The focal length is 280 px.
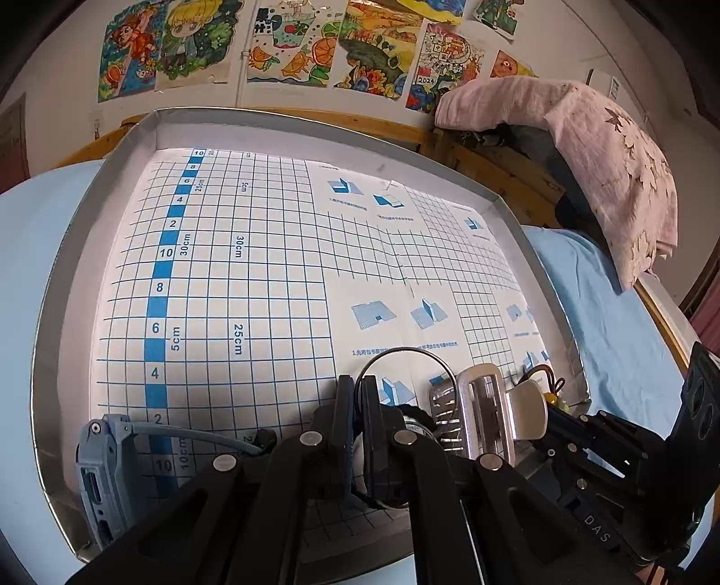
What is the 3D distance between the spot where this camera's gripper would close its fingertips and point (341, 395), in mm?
28

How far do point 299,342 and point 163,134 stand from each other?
179 millimetres

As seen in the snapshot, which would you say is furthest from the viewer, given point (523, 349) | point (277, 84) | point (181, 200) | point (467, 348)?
point (277, 84)

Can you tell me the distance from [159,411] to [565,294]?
1.247ft

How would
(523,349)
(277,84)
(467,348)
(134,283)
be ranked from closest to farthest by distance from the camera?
(134,283)
(467,348)
(523,349)
(277,84)

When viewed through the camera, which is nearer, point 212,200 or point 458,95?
point 212,200

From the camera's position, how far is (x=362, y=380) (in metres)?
0.118

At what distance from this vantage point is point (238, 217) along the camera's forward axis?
5.48 inches

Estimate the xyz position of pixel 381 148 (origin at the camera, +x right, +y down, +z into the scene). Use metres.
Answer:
(0.022, -0.141, 0.206)

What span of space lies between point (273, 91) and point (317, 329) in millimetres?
889

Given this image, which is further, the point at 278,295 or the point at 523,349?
the point at 523,349

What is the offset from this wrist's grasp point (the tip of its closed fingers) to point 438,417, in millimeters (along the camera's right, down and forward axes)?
(43, 19, 1)

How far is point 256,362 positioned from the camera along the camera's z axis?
0.112m

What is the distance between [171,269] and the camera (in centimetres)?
11.0

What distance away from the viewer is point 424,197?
0.241 m

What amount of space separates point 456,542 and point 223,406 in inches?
3.79

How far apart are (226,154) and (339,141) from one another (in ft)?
0.292

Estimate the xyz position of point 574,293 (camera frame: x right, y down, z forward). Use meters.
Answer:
(0.273, -0.025, 0.266)

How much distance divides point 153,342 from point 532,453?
23.2 centimetres

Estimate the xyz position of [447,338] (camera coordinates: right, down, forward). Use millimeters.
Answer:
(58, 15, 169)

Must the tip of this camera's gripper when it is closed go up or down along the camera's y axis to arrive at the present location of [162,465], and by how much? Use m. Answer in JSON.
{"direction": "down", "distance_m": 0.026}

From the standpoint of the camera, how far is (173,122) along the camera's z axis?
129mm

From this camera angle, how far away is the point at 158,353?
0.094 metres

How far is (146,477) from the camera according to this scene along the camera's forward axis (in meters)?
0.072

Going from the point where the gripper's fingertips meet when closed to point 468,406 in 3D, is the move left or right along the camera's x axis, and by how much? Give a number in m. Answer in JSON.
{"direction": "right", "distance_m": 0.053}

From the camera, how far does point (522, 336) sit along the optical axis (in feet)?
0.685

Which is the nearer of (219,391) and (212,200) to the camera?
(219,391)
